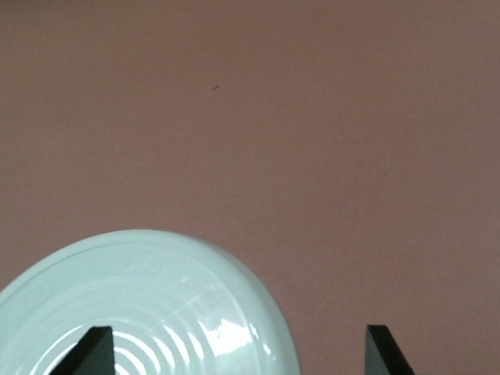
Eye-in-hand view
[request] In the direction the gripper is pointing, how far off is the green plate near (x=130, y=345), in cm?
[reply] 3.8
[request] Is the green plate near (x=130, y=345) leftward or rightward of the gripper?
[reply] left
